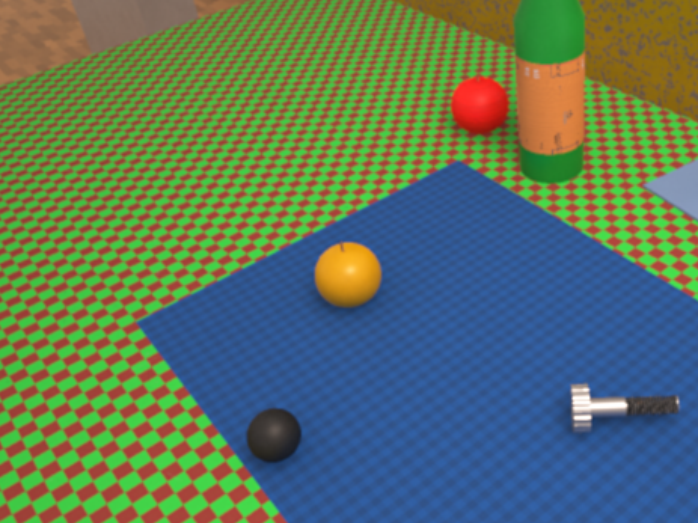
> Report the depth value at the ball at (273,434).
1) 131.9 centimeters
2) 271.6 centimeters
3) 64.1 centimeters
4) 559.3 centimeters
3
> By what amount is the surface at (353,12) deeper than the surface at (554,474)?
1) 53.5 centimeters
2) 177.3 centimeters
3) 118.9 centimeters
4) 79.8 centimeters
4
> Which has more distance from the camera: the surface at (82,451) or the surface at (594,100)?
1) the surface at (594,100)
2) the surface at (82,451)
1
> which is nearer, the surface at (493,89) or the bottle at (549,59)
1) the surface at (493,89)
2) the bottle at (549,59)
2
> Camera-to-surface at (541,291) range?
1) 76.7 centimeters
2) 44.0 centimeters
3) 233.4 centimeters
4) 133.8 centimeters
1
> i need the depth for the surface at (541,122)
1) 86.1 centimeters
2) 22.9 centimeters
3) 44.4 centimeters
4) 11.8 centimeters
1
